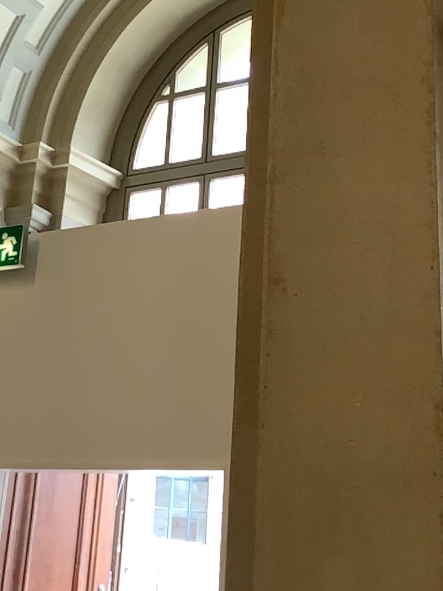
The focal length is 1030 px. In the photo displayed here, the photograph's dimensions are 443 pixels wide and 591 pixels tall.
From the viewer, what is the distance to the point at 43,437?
464cm

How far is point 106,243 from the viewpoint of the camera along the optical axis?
15.7 ft

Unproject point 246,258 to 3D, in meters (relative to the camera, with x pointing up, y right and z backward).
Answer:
(0.12, 0.08, -3.23)

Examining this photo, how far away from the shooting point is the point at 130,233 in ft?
15.5

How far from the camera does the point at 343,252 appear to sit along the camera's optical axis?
3054mm

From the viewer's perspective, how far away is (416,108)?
10.0 feet

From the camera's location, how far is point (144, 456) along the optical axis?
14.3 feet

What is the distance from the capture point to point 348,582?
2.78 metres

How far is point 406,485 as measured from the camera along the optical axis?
2.78 m

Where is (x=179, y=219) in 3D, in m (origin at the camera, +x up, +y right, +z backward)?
(0.34, -0.19, -4.60)

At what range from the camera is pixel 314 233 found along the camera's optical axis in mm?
3124
